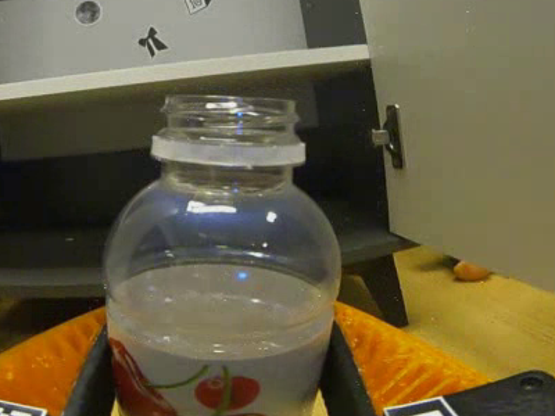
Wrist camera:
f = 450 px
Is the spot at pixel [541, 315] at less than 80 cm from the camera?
Yes.
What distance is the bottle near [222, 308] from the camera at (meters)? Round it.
Around 0.10 m.
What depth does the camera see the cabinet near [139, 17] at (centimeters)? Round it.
Around 56 cm.
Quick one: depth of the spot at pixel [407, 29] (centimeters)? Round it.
Around 30 cm.
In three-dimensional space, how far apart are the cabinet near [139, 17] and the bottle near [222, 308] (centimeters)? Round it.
Around 59 cm.
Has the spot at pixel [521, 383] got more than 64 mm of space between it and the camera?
Yes.
